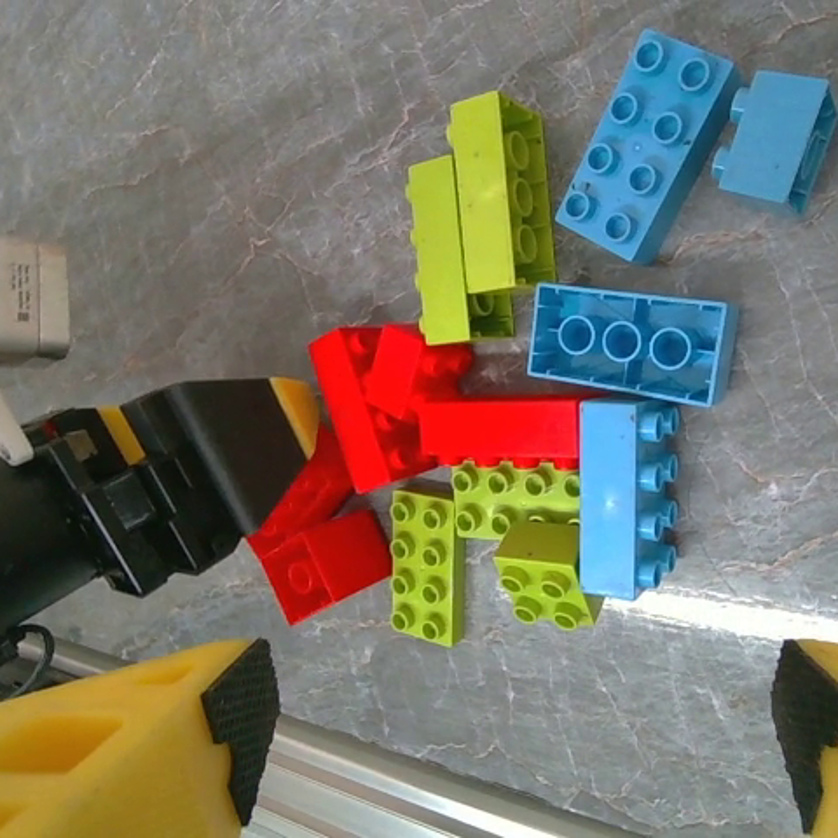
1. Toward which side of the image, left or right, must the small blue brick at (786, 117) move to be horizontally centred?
Left.
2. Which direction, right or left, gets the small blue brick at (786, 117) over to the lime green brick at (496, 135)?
Left.
